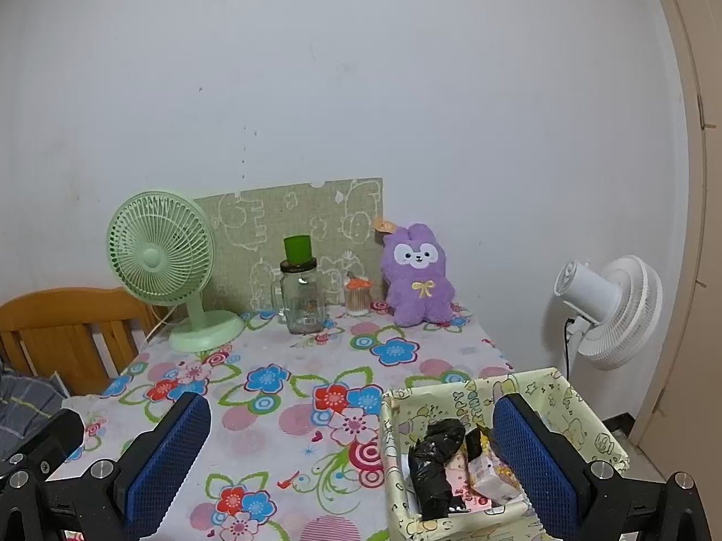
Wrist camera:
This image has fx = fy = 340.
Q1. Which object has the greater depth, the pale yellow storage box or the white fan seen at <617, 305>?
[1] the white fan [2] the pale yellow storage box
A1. [1] the white fan

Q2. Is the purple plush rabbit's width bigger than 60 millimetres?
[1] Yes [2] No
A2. [1] Yes

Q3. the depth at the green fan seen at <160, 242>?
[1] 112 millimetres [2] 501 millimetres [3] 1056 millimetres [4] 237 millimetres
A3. [2] 501 millimetres

